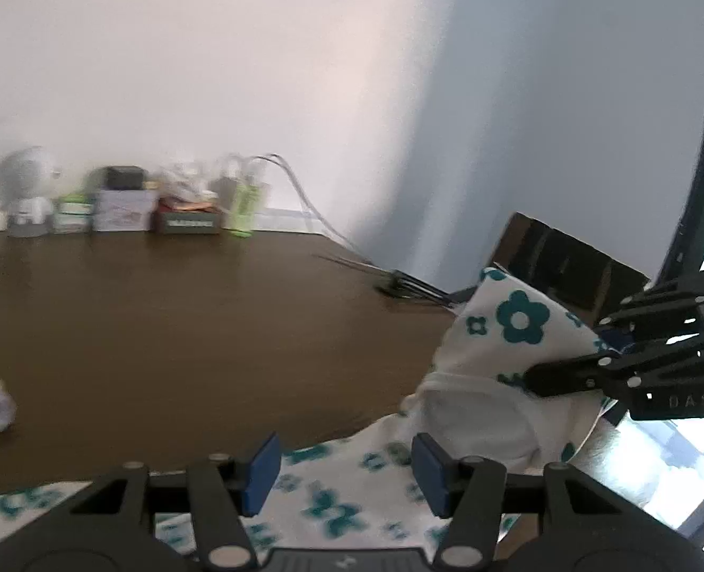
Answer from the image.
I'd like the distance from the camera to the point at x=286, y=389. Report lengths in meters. About 0.30m
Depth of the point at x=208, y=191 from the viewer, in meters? About 0.60m
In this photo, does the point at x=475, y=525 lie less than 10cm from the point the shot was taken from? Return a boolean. True
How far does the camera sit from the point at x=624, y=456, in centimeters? About 34cm
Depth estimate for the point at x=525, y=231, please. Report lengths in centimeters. About 89cm
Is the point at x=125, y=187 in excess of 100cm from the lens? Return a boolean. False
